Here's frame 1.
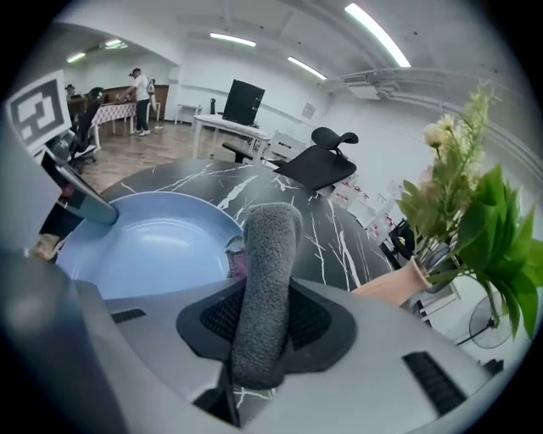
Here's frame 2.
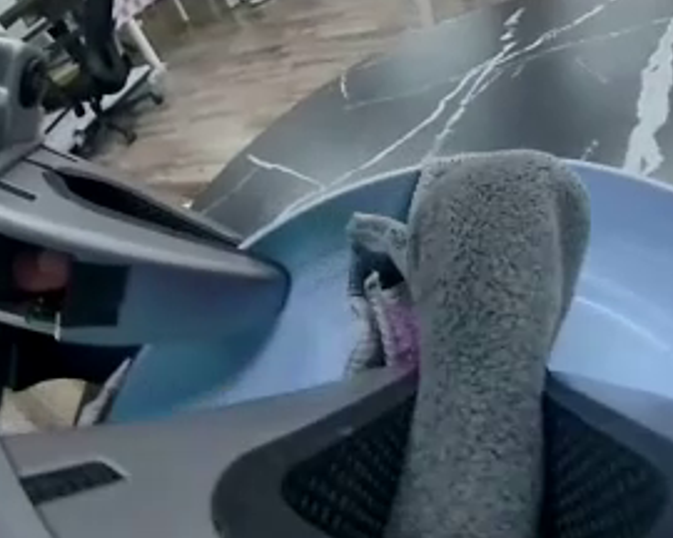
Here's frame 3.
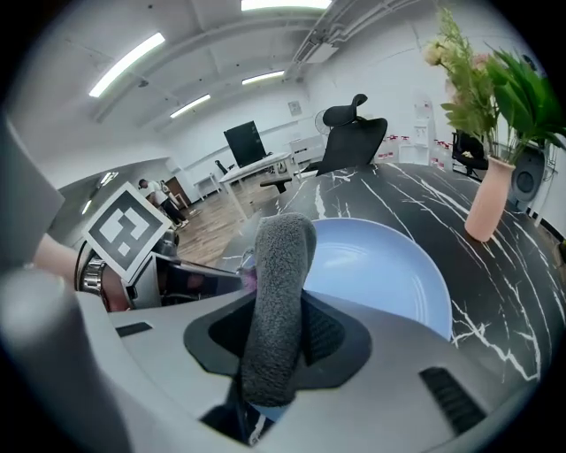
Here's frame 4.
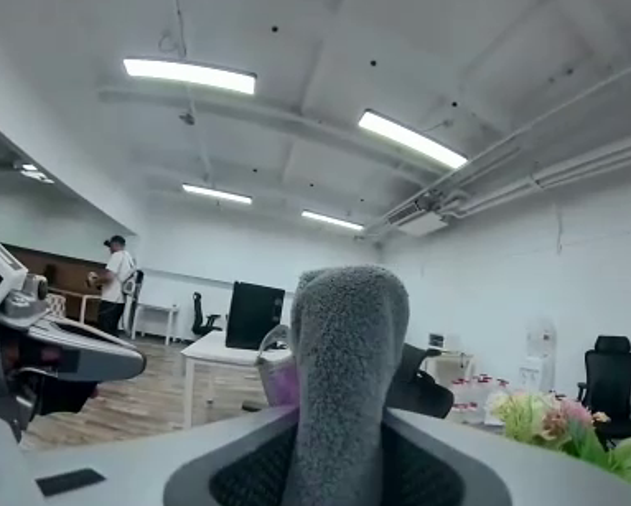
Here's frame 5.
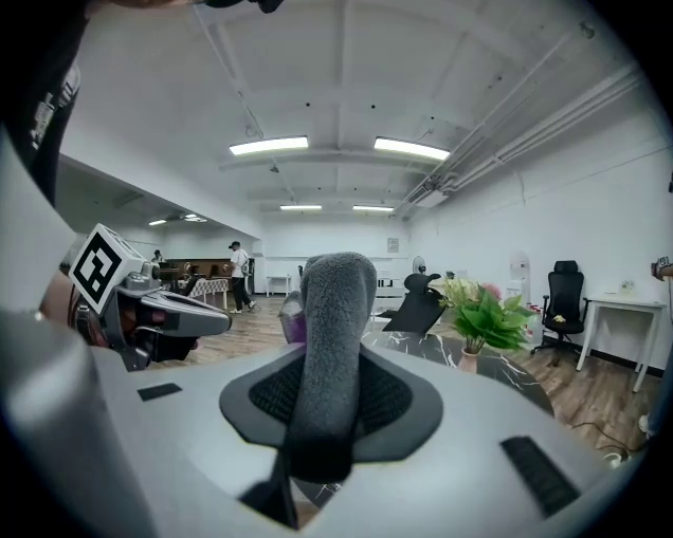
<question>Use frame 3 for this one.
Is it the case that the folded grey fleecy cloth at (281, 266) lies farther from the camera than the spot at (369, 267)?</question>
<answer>No.</answer>
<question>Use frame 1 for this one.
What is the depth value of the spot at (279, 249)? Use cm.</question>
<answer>The spot at (279, 249) has a depth from the camera of 9.5 cm.</answer>
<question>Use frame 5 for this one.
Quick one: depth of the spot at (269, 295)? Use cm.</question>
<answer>The range from the camera to the spot at (269, 295) is 551.2 cm.</answer>
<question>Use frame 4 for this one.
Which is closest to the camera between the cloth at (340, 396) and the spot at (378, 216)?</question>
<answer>Comparing the cloth at (340, 396) and the spot at (378, 216), the smaller distance from the camera belongs to the cloth at (340, 396).</answer>
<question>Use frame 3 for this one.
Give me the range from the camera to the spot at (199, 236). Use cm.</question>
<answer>By my estimate, the spot at (199, 236) is 227.4 cm from the camera.</answer>
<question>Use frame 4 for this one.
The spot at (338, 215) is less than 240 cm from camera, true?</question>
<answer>No.</answer>
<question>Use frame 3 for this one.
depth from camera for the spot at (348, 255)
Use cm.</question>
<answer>From where the picture was taken, the spot at (348, 255) is about 18.3 cm away.</answer>
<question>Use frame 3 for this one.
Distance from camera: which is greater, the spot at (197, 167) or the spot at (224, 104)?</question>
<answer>Out of the spot at (197, 167) and the spot at (224, 104), the one further from the camera is the spot at (197, 167).</answer>
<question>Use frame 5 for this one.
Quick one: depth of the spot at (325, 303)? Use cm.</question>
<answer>Relative to the camera, the spot at (325, 303) sits at a depth of 9.0 cm.</answer>
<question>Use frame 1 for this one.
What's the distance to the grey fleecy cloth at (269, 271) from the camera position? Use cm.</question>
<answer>The grey fleecy cloth at (269, 271) appears at a camera distance of 8.3 cm.</answer>
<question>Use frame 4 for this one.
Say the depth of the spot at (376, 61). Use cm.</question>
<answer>The distance from the camera to the spot at (376, 61) is 232.1 cm.</answer>
